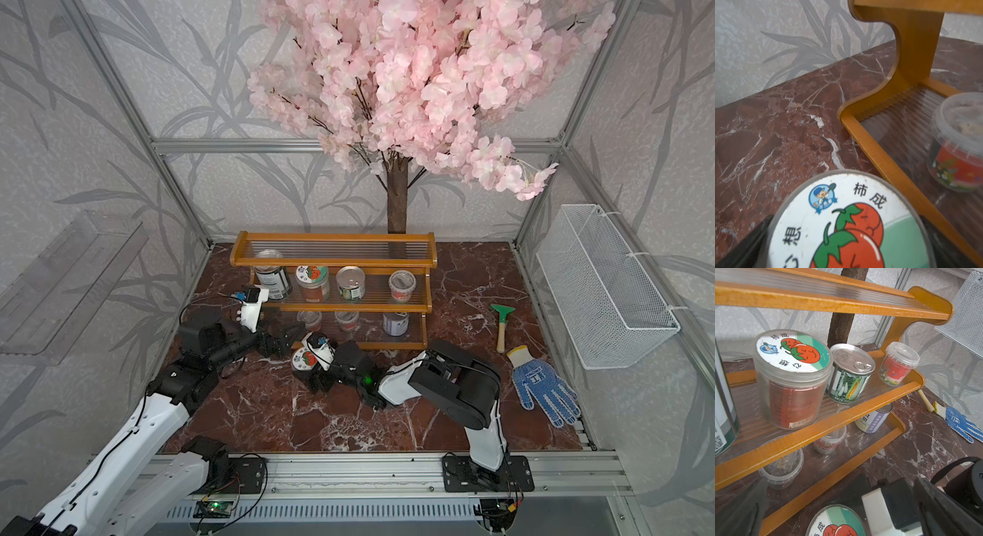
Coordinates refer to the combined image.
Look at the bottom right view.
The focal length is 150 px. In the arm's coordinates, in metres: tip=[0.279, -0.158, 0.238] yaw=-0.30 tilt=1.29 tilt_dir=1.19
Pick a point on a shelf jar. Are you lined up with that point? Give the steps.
Shelf jar: pixel (793, 379)
Where the gripper would land if lowered vertically: (809, 527)
Error right in the image ≈ -0.046 m
Error up in the image ≈ 0.080 m
Image right, in the arm's axes = (cos(yaw), sin(yaw)) = (cos(-0.30), sin(-0.30)) = (0.955, -0.296)
Image up, in the arm's axes = (-sin(yaw), cos(yaw)) = (0.296, 0.955)
Move = error right × image right + error up × image up = -0.046 × (0.955, -0.296) + 0.080 × (0.296, 0.955) = (-0.020, 0.090) m
New position = tip + move = (0.279, -0.158) + (-0.020, 0.090) = (0.259, -0.068) m
Distance to move = √((-0.020)² + 0.090²) = 0.092 m
Lined up (within 0.02 m)? 0.092 ≥ 0.02, so no
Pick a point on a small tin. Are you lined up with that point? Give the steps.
Small tin: pixel (872, 419)
Where the gripper would land if lowered vertically: (809, 527)
Error right in the image ≈ 0.129 m
Error up in the image ≈ 0.204 m
Image right, in the arm's axes = (cos(yaw), sin(yaw)) = (cos(-0.30), sin(-0.30)) = (0.955, -0.296)
Image up, in the arm's axes = (-sin(yaw), cos(yaw)) = (0.296, 0.955)
Move = error right × image right + error up × image up = 0.129 × (0.955, -0.296) + 0.204 × (0.296, 0.955) = (0.184, 0.157) m
New position = tip + move = (0.279, -0.158) + (0.184, 0.157) = (0.463, -0.001) m
Distance to move = √(0.184² + 0.157²) = 0.242 m
Lined up (within 0.02 m)? 0.242 ≥ 0.02, so no
